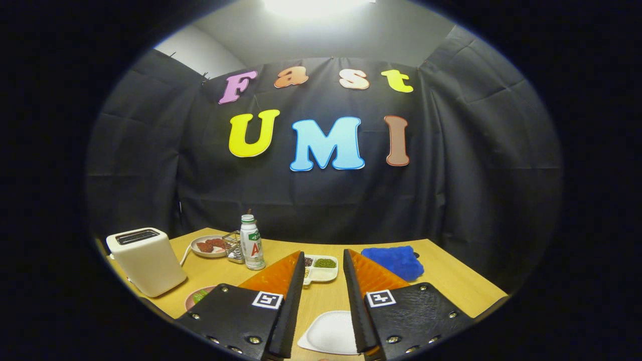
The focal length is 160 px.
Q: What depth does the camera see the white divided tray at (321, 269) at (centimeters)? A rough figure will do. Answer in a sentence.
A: The white divided tray at (321, 269) appears at a camera distance of 42 centimeters.
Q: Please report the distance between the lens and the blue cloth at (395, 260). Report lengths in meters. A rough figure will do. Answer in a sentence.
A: Along the camera's viewing axis, the blue cloth at (395, 260) is 0.36 meters out.
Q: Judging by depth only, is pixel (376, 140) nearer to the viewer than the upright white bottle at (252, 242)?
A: No
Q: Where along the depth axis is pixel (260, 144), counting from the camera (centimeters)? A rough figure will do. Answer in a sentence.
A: From the viewpoint of this photo, pixel (260, 144) is 80 centimeters away.
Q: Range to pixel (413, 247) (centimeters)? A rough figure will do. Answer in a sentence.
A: Relative to the camera, pixel (413, 247) sits at a depth of 56 centimeters.
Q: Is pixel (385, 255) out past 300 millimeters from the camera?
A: Yes
